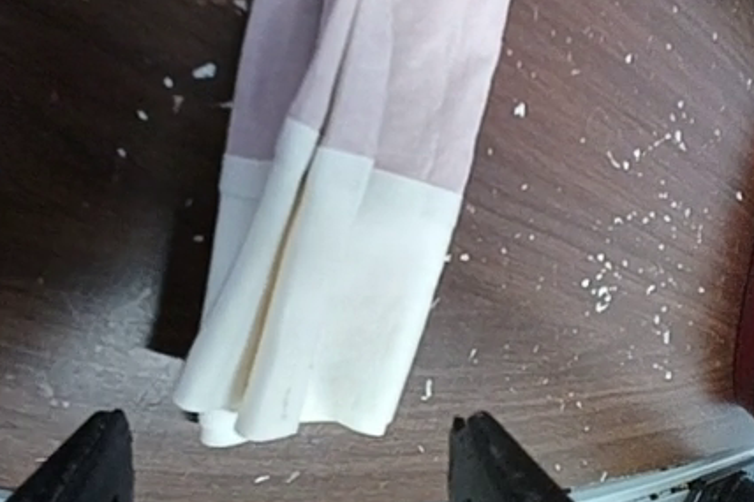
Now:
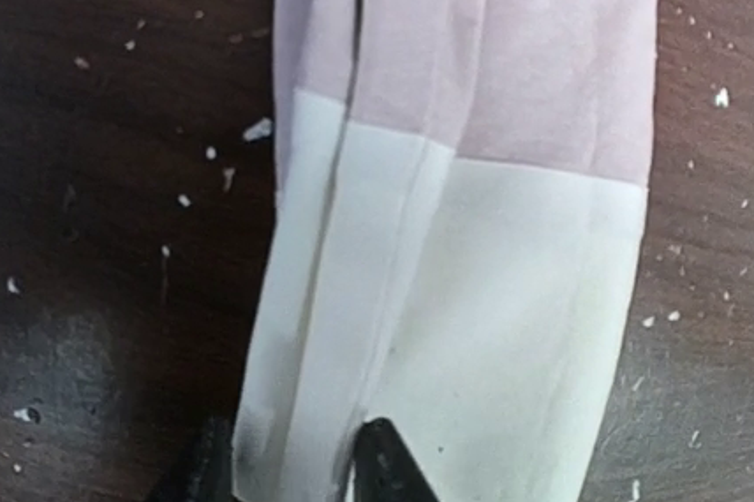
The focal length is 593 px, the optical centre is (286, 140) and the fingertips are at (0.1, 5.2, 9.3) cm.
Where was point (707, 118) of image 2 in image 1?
[506, 122]
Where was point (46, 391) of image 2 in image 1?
[0, 262]
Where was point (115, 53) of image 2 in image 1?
out of view
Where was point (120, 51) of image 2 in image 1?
out of view
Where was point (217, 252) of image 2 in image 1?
[159, 158]
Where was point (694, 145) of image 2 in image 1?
[494, 138]
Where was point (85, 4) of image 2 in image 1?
out of view
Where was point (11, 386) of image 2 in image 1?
out of view
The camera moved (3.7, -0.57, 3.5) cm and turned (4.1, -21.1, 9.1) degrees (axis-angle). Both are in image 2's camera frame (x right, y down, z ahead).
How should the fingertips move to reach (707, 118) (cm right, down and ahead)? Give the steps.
In image 1: (506, 122)
Lens distortion: too large to triangulate
Depth ≈ 11.7 cm
Right of the camera ≈ 10.0 cm
Down from the camera ≈ -0.5 cm
From the fingertips = (right, down, depth) − fingertips = (10.0, -0.5, 11.7) − (0.1, 5.2, 9.3) = (9.9, -5.7, 2.4) cm
Between the fingers? no
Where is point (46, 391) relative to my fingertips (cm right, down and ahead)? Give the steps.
In image 1: (0, 262)
Lens distortion: significant, but it mostly cancels in the depth
Without the rotation = (0, 262) rotated by (-4.1, 21.1, -9.1) degrees = (258, 318)
Disparity in x = 258 − 46 = 212 px
Pixels from centre = 258 − 286 = -28 px
Depth = (focal length × move right − pixels from centre × move ahead) ÷ disparity = (593 × 3.7 − (-28) × 3.5) ÷ 212 = (2194.1 − (-98)) ÷ 212 = 2292.1 ÷ 212 = 10.8 cm
Right of the camera ≈ -4.9 cm
Down from the camera ≈ 5.2 cm
From the fingertips = (right, down, depth) − fingertips = (-4.9, 5.2, 10.8) − (0.1, 5.2, 9.3) = (-5.0, 0.0, 1.5) cm
Between the fingers? no
